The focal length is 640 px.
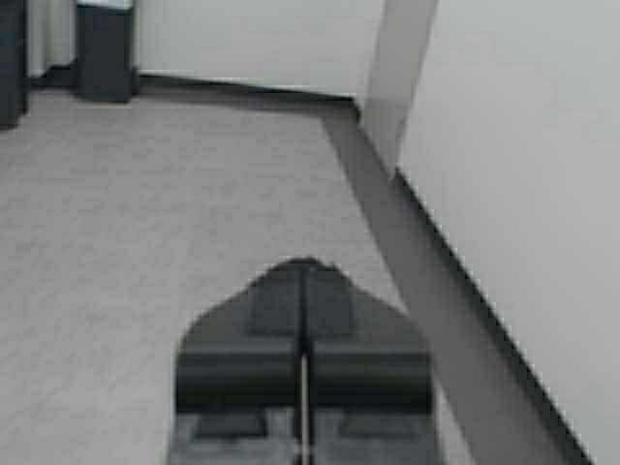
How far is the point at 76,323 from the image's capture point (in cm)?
149.4

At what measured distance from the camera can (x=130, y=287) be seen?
1.653m

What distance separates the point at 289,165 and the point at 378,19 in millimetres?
972

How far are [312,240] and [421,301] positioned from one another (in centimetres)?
41.3

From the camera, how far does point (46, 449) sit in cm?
116.8

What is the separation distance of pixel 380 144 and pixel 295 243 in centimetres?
95.6

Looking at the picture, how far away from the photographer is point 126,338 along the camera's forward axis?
4.834 ft

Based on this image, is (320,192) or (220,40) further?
(220,40)

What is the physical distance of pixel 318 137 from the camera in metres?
2.895

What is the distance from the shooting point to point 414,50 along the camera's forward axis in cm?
245.1

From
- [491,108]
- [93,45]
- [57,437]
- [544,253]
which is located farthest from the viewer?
[93,45]

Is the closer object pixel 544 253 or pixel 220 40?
pixel 544 253

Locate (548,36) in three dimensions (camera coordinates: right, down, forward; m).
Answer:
(0.566, -0.514, 1.540)

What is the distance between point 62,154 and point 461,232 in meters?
1.429

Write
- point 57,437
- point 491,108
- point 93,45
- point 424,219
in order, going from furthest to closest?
point 93,45 → point 424,219 → point 491,108 → point 57,437

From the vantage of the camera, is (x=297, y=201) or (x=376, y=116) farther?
(x=376, y=116)

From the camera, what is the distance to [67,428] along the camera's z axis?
121.8 centimetres

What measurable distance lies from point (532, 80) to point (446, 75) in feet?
1.877

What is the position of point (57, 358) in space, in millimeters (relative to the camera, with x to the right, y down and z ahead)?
(-542, 230, 1380)

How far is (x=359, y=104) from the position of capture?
3252mm

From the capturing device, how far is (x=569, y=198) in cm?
140.3

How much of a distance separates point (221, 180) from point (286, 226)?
14.97 inches

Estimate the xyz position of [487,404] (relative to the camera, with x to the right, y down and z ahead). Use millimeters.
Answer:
(403, 350, 1475)
